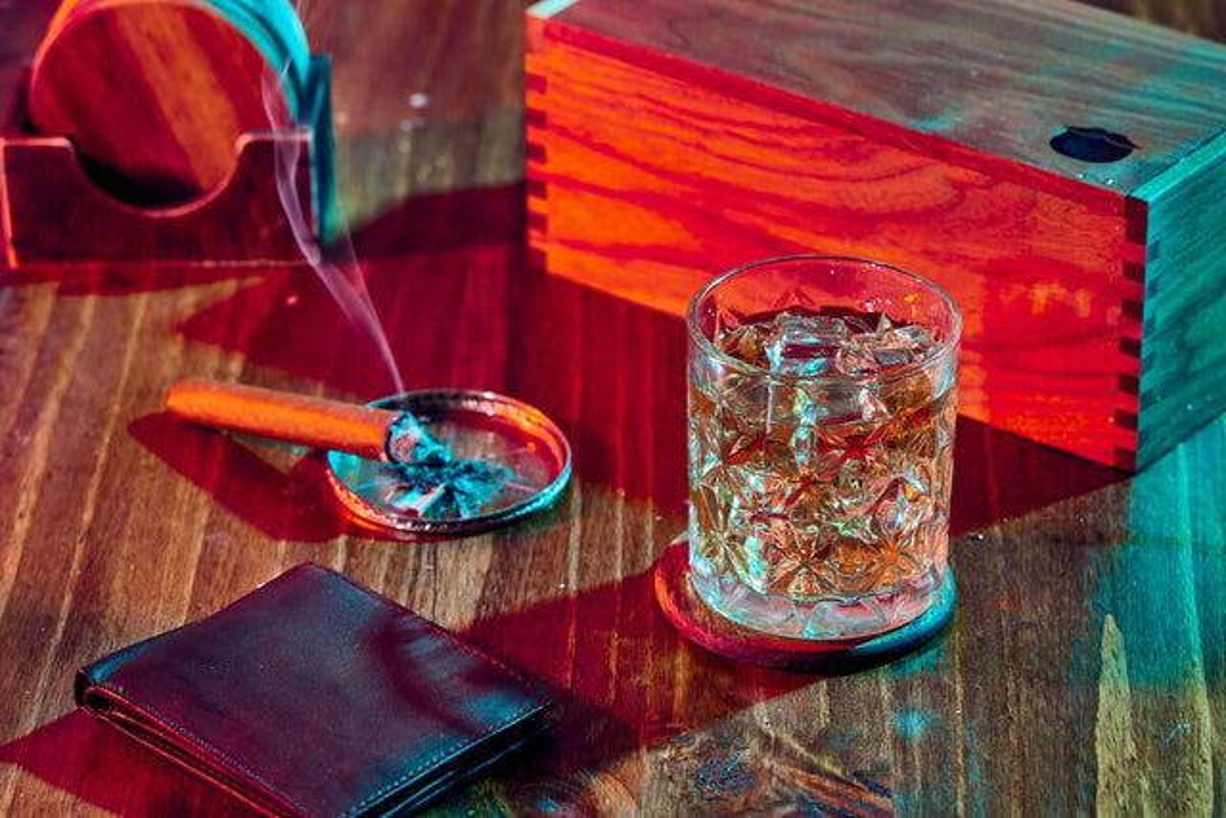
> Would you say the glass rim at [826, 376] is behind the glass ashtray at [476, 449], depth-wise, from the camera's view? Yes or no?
No.
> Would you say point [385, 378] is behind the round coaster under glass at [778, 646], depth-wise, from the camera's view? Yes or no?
Yes.
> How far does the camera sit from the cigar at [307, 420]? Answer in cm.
93.1cm.
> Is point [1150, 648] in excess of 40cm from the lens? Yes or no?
Yes.
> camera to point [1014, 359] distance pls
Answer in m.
0.950m.
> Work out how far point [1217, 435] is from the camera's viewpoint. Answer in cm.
96.3cm.
